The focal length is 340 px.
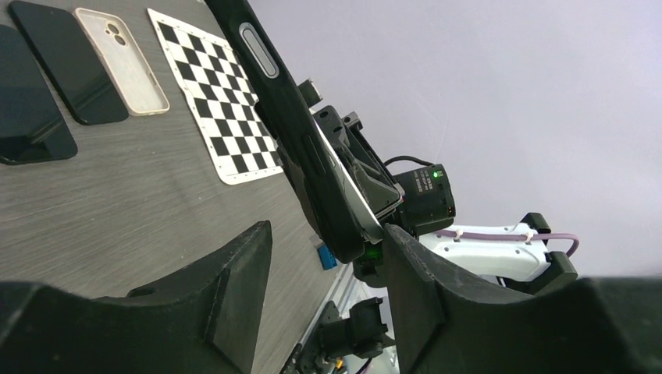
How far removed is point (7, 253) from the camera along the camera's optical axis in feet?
0.919

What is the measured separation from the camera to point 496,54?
719mm

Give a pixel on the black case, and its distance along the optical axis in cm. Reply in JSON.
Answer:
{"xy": [297, 133], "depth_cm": 12.5}

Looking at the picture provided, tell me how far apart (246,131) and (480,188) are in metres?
0.551

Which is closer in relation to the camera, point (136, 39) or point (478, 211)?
point (136, 39)

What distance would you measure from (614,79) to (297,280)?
29.63 inches

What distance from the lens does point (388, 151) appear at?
83.2 centimetres

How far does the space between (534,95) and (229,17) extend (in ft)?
2.569

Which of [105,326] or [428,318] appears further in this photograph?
[428,318]

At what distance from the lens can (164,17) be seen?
1.990 feet

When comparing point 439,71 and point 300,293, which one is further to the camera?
point 439,71

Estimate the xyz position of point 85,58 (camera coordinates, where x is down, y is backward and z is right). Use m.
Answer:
(-0.163, -0.418, -0.308)

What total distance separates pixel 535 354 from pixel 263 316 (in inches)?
21.17

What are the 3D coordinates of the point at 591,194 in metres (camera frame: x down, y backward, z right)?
(0.015, -0.731, 0.571)

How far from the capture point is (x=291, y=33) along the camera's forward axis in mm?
829

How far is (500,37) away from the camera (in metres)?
0.711

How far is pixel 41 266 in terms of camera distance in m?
0.297

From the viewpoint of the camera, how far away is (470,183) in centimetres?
79.6
